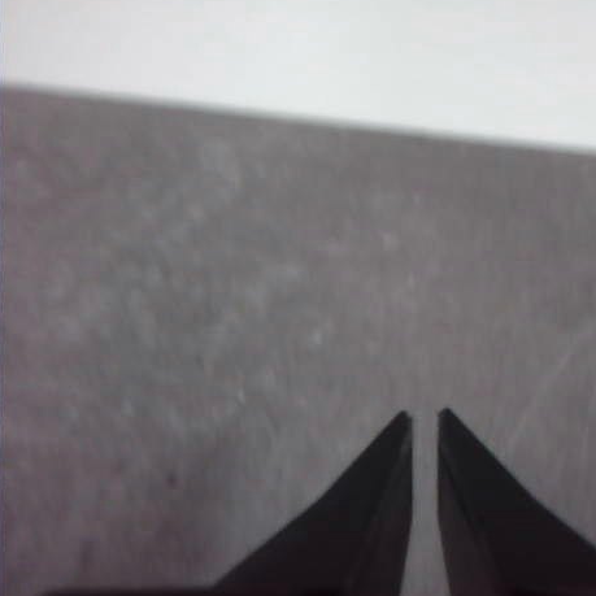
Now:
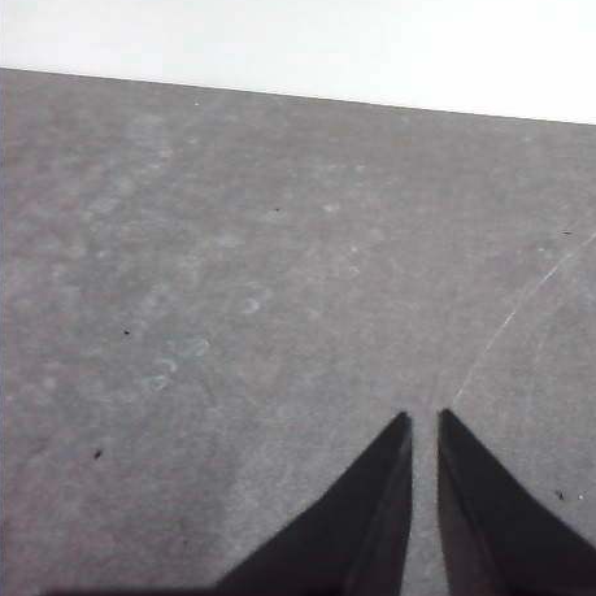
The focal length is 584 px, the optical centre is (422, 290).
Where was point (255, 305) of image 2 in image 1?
[317, 337]
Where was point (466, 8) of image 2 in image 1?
[527, 42]
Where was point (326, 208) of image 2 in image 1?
[385, 239]
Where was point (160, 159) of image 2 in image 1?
[229, 186]
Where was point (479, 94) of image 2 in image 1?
[536, 125]
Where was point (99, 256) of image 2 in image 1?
[173, 284]
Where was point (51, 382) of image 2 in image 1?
[130, 406]
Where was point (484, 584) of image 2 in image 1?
on the gripper
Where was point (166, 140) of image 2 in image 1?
[235, 168]
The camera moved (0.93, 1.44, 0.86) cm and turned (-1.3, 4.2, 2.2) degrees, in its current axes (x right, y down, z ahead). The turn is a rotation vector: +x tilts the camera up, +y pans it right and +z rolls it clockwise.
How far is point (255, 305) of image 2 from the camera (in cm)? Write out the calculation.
Same point in image 1: (317, 337)
Lens distortion: small
Without the rotation = (317, 337) rotated by (1.3, -4.2, -2.2) degrees = (274, 329)
Parallax in y = 329 − 305 = 24 px
Pixels from centre = 329 − 290 = 39 px
Depth = (focal length × move down − pixels from centre × move ahead) ÷ parallax = (584 × 1.44 − 39 × 0.86) ÷ 24 = (840.96 − 33.54) ÷ 24 = 807.42 ÷ 24 = 33.6 cm
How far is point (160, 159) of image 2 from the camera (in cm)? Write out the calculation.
Same point in image 1: (229, 186)
Lens distortion: small
Without the rotation = (229, 186) rotated by (1.3, -4.2, -2.2) degrees = (175, 178)
Parallax in y = 178 − 159 = 19 px
Pixels from centre = 178 − 290 = -112 px
Depth = (focal length × move down − pixels from centre × move ahead) ÷ parallax = (584 × 1.44 − (-112) × 0.86) ÷ 19 = (840.96 − (-96.32)) ÷ 19 = 937.28 ÷ 19 = 49.3 cm
